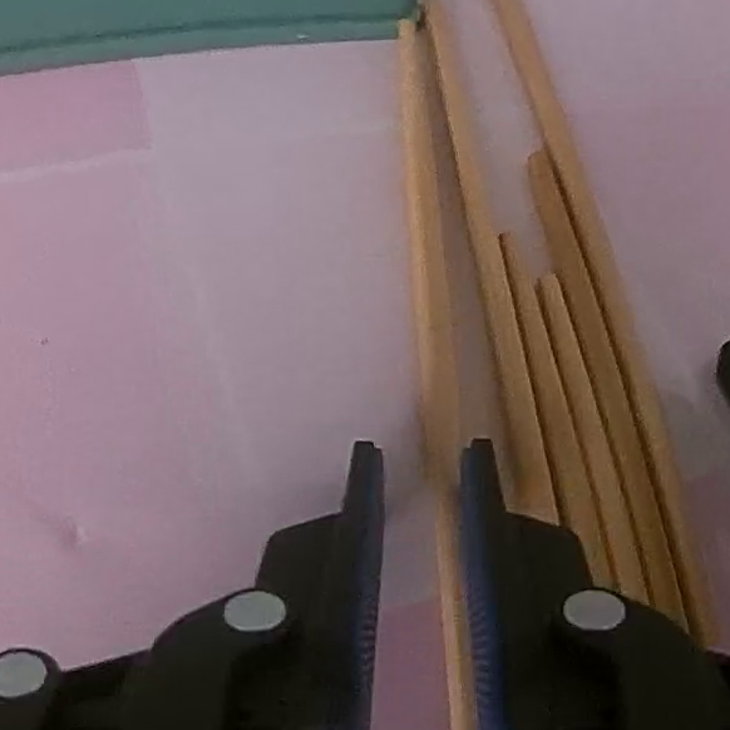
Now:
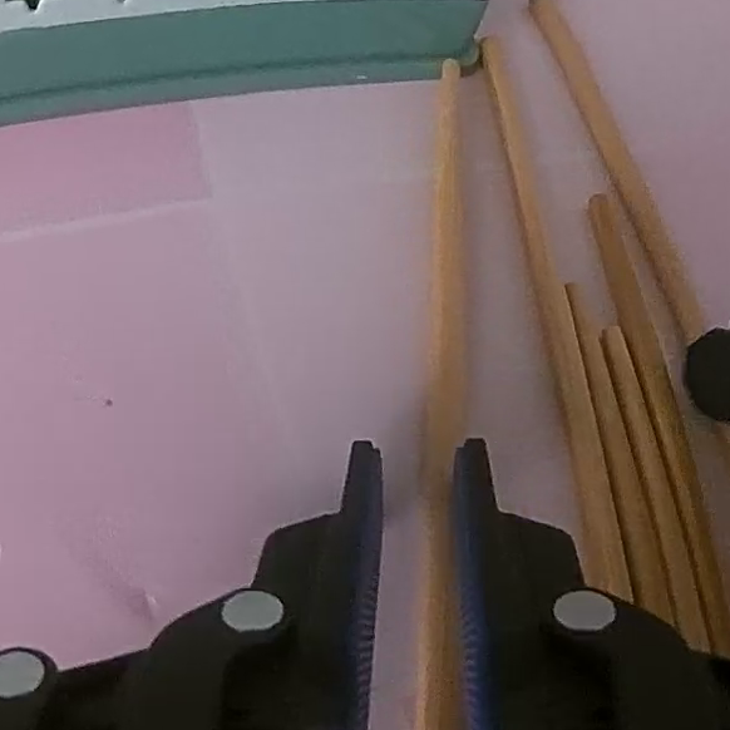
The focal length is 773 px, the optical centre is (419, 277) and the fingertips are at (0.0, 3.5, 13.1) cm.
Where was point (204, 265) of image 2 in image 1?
[145, 213]
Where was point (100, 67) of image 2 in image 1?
[49, 25]
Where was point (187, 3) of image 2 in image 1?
out of view
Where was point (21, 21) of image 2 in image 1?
out of view
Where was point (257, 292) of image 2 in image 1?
[197, 241]
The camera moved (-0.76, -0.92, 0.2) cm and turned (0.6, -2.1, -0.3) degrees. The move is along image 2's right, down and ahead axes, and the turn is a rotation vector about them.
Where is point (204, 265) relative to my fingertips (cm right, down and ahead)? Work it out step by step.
In image 1: (145, 213)
Lens distortion: too large to triangulate
Depth by eye ≈ 14.5 cm
Right of the camera = (x - centre x) × depth / focal length = (204 - 419) × 14.5 / 773 = -4.0 cm
Down from the camera = (y - centre y) × depth / focal length = (265 - 277) × 14.5 / 773 = -0.2 cm
Offset = (right, down, depth) - fingertips = (-4.0, -0.2, 14.5) - (0.0, 3.5, 13.1) = (-4.0, -3.7, 1.4) cm
Between the fingers? no
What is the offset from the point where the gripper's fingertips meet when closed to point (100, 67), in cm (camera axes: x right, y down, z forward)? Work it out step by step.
In image 1: (49, 25)
Lens distortion: too large to triangulate
Depth by eye ≈ 15.0 cm
Right of the camera ≈ -6.8 cm
Down from the camera ≈ -4.5 cm
Offset = (right, down, depth) - fingertips = (-6.8, -4.5, 15.0) - (0.0, 3.5, 13.1) = (-6.8, -8.0, 1.9) cm
Between the fingers? no
